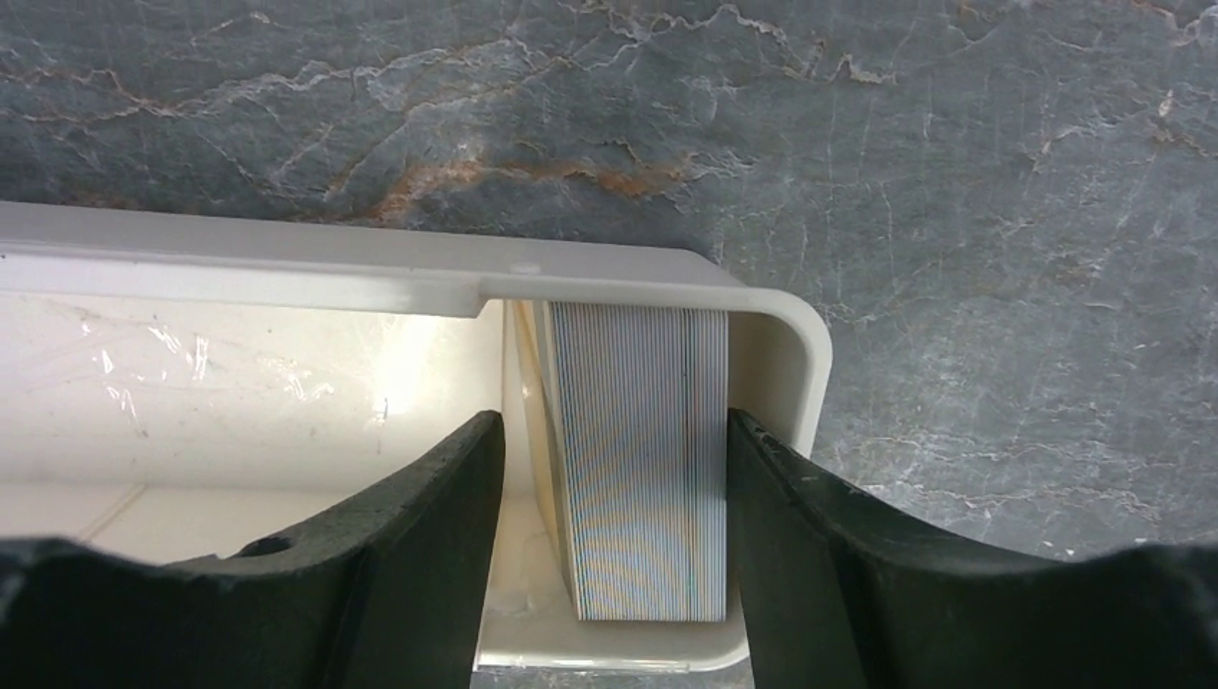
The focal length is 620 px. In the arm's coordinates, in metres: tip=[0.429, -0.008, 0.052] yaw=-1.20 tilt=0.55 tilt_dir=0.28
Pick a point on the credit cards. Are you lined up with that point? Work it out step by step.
Credit cards: pixel (641, 474)
Going straight down, the gripper lands at: (610, 424)
Error right in the picture ~ 0.007 m
Error up in the picture ~ -0.005 m
Picture right, in the arm's axes = (cos(yaw), sin(yaw)) = (cos(-1.20), sin(-1.20)) = (0.362, -0.932)
Picture up, in the arm's axes = (-sin(yaw), cos(yaw)) = (0.932, 0.362)
Move = error right * picture right + error up * picture up = 0.007 * (0.362, -0.932) + (-0.005) * (0.932, 0.362) = (-0.002, -0.008) m
Goal = tip + move = (0.429, -0.008) + (-0.002, -0.008) = (0.427, -0.016) m
Distance to move = sqrt((-0.002)**2 + (-0.008)**2) = 0.008 m
Lined up (within 0.02 m)? 0.008 < 0.02, so yes
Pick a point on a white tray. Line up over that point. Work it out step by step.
White tray: pixel (776, 323)
Going straight down, the gripper lands at: (610, 424)
Error right in the picture ~ 0.033 m
Error up in the picture ~ 0.030 m
Picture right, in the arm's axes = (cos(yaw), sin(yaw)) = (cos(-1.20), sin(-1.20)) = (0.362, -0.932)
Picture up, in the arm's axes = (-sin(yaw), cos(yaw)) = (0.932, 0.362)
Move = error right * picture right + error up * picture up = 0.033 * (0.362, -0.932) + 0.030 * (0.932, 0.362) = (0.040, -0.020) m
Goal = tip + move = (0.429, -0.008) + (0.040, -0.020) = (0.469, -0.028) m
Distance to move = sqrt(0.040**2 + (-0.020)**2) = 0.045 m
Lined up already (within 0.02 m)? 0.045 >= 0.02, so no
